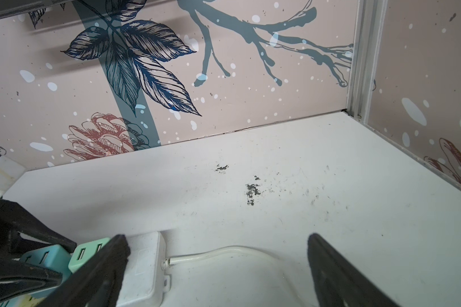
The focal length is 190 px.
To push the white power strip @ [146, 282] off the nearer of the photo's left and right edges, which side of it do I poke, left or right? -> right
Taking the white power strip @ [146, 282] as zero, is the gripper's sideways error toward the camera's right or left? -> right
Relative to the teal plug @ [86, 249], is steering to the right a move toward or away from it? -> away from
